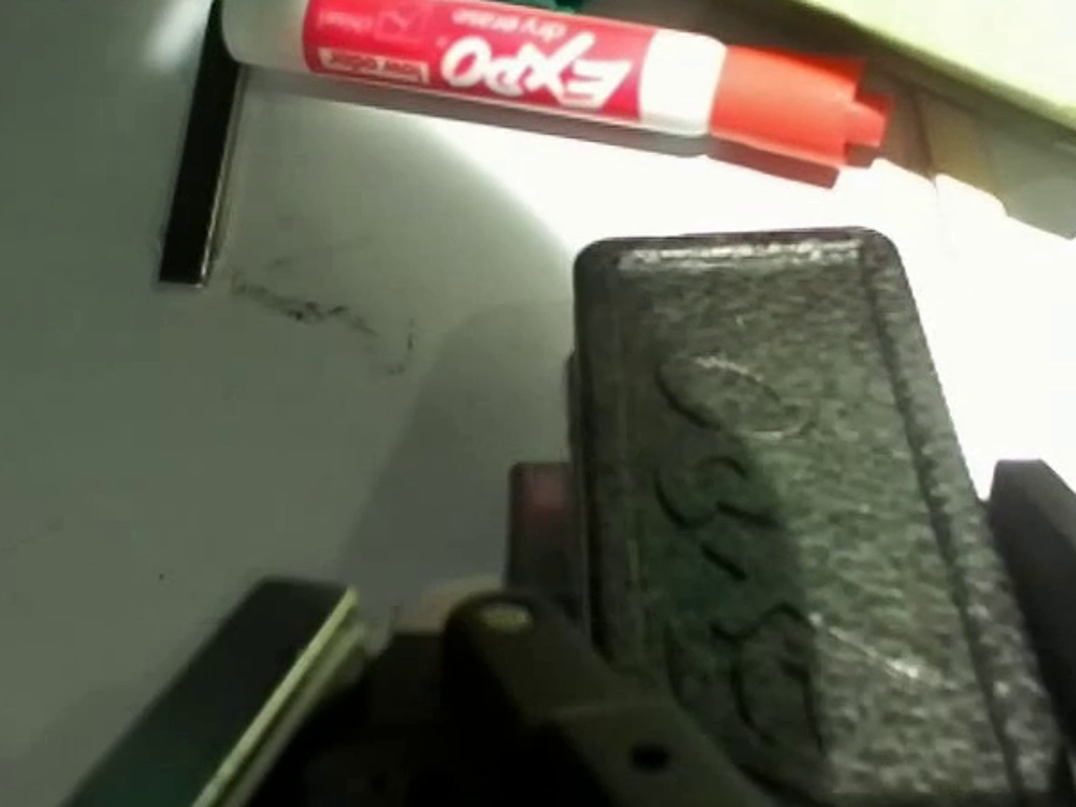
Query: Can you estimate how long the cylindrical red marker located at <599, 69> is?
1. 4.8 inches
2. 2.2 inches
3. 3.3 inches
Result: 1.
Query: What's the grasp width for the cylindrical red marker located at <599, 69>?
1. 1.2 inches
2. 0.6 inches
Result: 2.
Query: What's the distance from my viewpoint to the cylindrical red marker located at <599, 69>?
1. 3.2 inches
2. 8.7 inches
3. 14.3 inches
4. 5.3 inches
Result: 2.
